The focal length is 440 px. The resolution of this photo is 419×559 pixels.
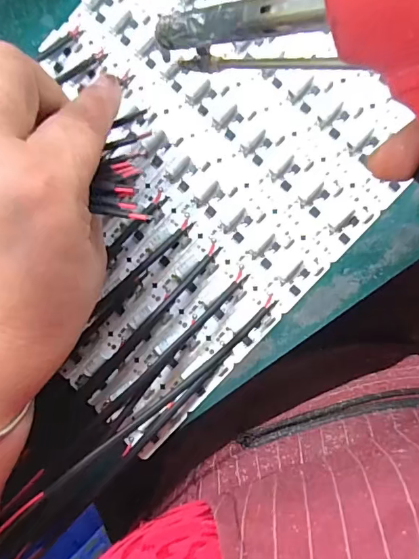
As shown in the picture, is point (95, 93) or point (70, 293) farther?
point (95, 93)

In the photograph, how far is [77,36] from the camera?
0.259 metres

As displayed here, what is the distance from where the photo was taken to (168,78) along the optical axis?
0.243 m

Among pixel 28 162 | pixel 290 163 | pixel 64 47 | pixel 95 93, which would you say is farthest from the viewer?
pixel 64 47

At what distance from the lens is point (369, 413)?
0.226 meters

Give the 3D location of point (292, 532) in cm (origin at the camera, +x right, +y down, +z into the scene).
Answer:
(3.0, 9.1, 14.9)

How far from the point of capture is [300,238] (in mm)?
219

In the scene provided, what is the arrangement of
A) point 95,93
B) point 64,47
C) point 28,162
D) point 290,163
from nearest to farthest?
1. point 28,162
2. point 95,93
3. point 290,163
4. point 64,47

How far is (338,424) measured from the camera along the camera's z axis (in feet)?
0.747

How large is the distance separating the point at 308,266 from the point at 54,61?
180 millimetres

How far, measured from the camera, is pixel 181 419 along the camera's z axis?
8.82 inches

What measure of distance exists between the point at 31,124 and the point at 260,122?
0.357 feet

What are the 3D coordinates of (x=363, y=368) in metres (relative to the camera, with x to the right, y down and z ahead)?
(0.105, 0.061, 0.285)

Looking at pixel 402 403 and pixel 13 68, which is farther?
pixel 402 403

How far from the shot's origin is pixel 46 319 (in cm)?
17.1

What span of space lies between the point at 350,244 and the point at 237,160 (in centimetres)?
7.3

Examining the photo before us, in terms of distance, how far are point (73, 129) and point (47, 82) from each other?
2.6 cm

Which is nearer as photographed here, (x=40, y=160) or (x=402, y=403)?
(x=40, y=160)

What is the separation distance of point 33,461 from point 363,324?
23.0 centimetres

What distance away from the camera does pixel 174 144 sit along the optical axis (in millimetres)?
238

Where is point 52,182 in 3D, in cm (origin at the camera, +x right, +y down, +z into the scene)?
(-5.4, -3.3, 16.1)

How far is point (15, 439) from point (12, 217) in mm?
100

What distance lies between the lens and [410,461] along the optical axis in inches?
6.29
